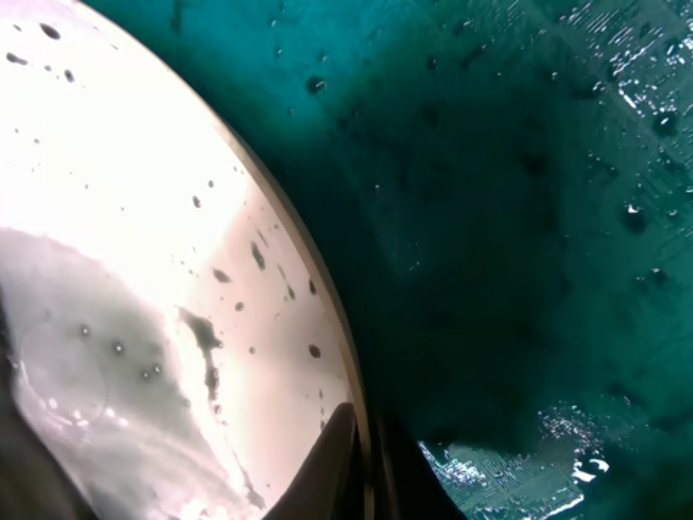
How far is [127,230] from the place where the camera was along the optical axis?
4.06 inches

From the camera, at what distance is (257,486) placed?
0.109m

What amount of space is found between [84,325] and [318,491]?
8.1 cm

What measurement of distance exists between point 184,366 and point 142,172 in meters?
0.043

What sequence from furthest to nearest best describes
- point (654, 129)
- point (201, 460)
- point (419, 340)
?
point (201, 460) > point (419, 340) > point (654, 129)

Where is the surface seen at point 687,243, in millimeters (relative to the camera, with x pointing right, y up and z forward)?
(55, 3, 72)

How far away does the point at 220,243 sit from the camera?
97mm

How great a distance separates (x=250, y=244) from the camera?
9.5 centimetres

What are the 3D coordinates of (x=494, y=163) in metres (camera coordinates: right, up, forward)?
(0.026, 0.017, 0.079)

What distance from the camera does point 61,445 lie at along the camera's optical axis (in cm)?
12.7

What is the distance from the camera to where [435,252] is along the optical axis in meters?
0.087

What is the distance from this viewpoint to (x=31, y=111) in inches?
4.11

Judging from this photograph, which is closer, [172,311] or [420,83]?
[420,83]

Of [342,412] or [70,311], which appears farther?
[70,311]

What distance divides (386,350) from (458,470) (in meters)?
0.029

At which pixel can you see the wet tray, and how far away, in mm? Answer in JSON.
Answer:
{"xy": [601, 217], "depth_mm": 76}

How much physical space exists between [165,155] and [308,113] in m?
0.031

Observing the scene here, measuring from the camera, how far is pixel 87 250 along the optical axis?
108 mm
